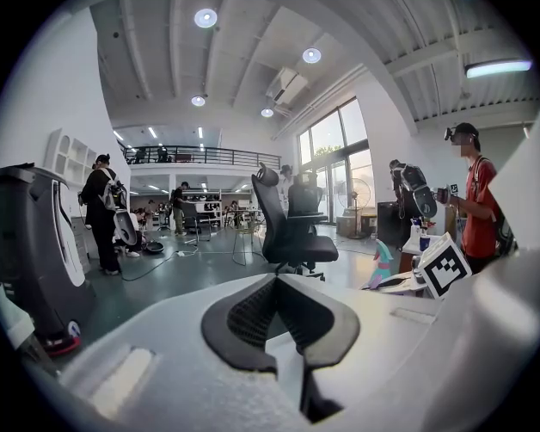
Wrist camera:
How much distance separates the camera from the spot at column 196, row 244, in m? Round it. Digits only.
2.66

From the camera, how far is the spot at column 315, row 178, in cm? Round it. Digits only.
136

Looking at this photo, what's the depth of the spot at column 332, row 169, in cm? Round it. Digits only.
438

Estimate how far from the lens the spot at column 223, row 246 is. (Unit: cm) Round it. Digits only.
261

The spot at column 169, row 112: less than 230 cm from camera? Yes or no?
No.

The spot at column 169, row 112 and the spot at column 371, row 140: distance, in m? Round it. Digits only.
7.66

